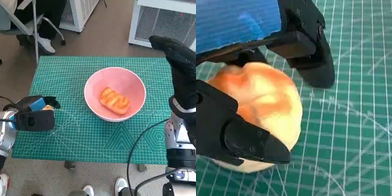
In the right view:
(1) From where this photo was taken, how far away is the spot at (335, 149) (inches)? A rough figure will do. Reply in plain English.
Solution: Along the camera's viewing axis, the spot at (335, 149) is 7 inches out.
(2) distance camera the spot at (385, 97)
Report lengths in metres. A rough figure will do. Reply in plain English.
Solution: From the lens, the spot at (385, 97) is about 0.19 metres away.
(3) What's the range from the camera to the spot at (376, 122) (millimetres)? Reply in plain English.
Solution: From where the picture was taken, the spot at (376, 122) is about 180 millimetres away.
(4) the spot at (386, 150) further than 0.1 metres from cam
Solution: yes
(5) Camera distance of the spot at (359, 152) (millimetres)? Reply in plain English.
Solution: Measured from the camera, the spot at (359, 152) is 168 millimetres away.
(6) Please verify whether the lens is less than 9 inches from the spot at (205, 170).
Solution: yes
